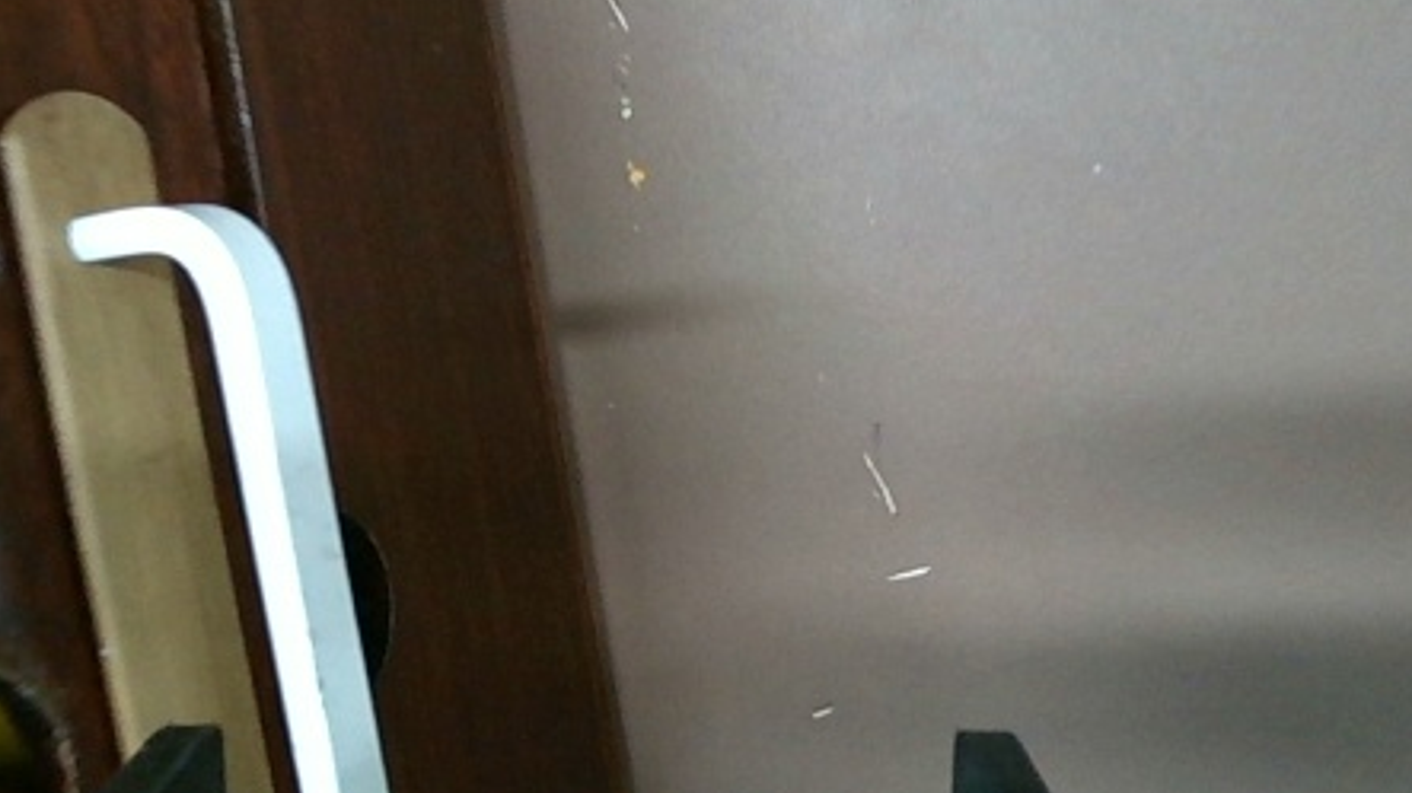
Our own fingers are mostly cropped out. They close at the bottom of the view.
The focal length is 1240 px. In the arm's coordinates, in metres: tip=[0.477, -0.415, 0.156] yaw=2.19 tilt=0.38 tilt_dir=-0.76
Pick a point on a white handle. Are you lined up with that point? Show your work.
White handle: pixel (237, 278)
Going straight down, the gripper lands at: (867, 437)
Offset right in the image ≈ -0.061 m
Offset up in the image ≈ 0.061 m
Image right, in the arm's axes = (cos(yaw), sin(yaw)) = (cos(2.19), sin(2.19)) = (-0.580, 0.814)
Image up, in the arm's axes = (-sin(yaw), cos(yaw)) = (-0.814, -0.580)
Move = offset right · image right + offset up · image up = -0.061 · (-0.580, 0.814) + 0.061 · (-0.814, -0.580) = (-0.014, -0.085) m
Goal = tip + move = (0.477, -0.415) + (-0.014, -0.085) = (0.463, -0.500) m
Distance to move = √((-0.014)² + (-0.085)²) = 0.086 m
Lined up (within 0.02 m)? 0.086 ≥ 0.02, so no
